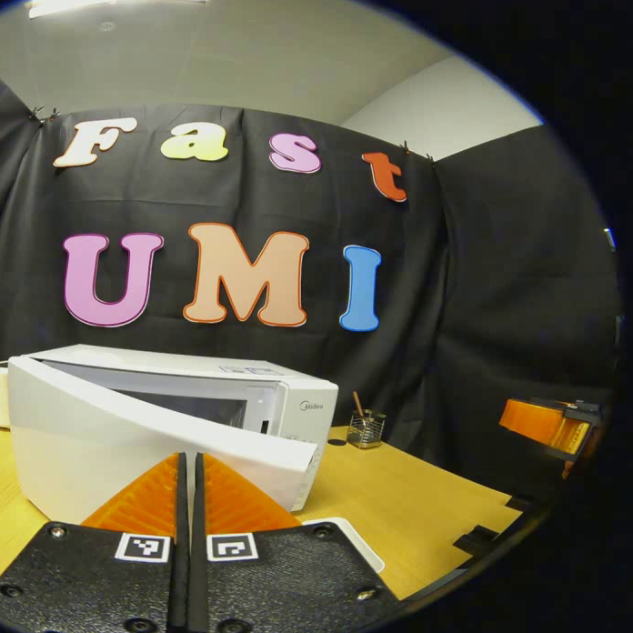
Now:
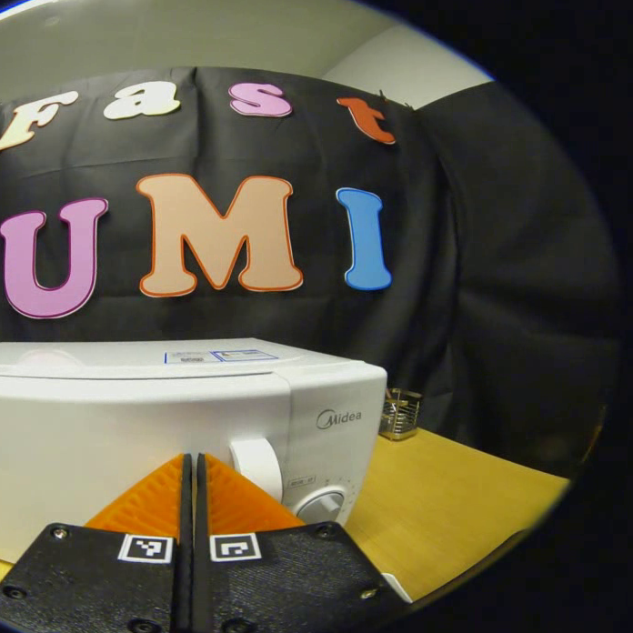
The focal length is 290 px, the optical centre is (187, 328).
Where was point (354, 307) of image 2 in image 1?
[344, 344]
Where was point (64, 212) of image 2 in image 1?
[125, 241]
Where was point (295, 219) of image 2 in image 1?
[307, 270]
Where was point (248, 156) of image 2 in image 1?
[279, 211]
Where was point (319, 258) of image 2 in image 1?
[322, 302]
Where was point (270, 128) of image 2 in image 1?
[300, 184]
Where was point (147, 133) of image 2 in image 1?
[198, 178]
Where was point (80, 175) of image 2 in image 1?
[139, 208]
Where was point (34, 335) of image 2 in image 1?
[86, 337]
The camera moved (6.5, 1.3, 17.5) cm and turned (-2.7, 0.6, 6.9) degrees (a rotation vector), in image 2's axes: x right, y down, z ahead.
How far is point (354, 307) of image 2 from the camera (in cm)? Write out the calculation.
Same point in image 1: (344, 344)
Lens distortion: too large to triangulate
Depth ~ 59.4 cm
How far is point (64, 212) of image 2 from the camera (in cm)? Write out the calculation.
Same point in image 1: (125, 241)
Lens distortion: too large to triangulate
Depth ~ 58.4 cm
